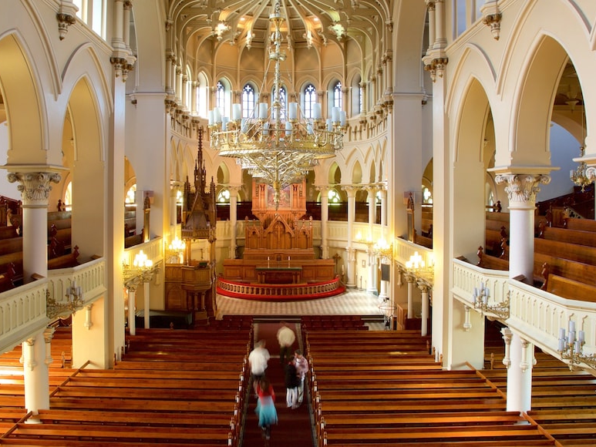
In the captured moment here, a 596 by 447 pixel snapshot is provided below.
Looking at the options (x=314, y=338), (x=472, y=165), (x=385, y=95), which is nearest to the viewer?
(x=472, y=165)

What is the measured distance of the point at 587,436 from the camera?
956 centimetres

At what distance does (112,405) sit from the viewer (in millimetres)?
10848

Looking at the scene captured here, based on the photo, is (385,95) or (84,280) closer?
(84,280)

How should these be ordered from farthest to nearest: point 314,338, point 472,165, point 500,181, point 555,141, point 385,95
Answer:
1. point 555,141
2. point 385,95
3. point 314,338
4. point 472,165
5. point 500,181

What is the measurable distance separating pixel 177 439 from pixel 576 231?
10.1 m

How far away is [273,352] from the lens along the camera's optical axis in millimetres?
18746

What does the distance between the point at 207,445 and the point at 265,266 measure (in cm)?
1955

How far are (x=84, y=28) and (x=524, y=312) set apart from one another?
11660 millimetres

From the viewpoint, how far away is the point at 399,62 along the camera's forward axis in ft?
67.1

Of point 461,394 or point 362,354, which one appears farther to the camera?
point 362,354

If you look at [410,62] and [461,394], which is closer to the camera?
[461,394]

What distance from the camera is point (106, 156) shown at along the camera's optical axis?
14.3m

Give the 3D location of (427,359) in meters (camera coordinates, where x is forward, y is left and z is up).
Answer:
(15.52, -3.78, -3.98)

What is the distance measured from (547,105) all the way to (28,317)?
1103 cm

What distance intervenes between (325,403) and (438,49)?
9.91 metres

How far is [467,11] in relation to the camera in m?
13.2

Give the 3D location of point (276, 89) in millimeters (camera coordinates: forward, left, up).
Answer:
(13747, 570, 3499)

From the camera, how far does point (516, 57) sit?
10.6 meters

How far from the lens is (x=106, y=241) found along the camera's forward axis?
569 inches

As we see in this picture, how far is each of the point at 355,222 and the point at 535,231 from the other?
49.8 feet

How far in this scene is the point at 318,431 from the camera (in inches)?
436

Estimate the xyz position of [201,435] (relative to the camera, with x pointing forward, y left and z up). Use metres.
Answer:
(9.38, 1.73, -3.81)
